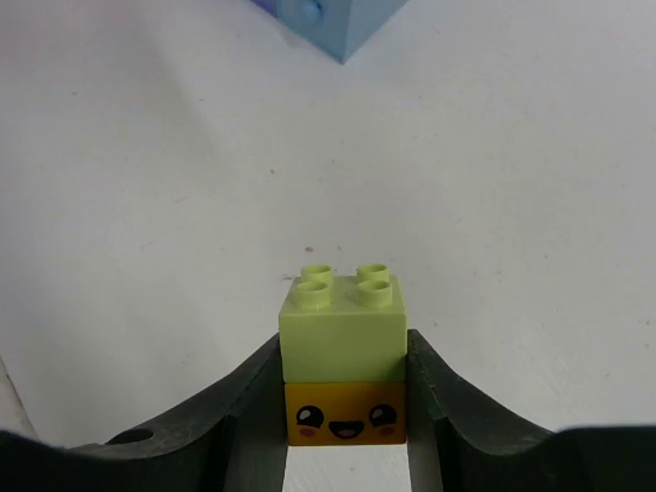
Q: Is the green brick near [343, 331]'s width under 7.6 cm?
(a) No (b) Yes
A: b
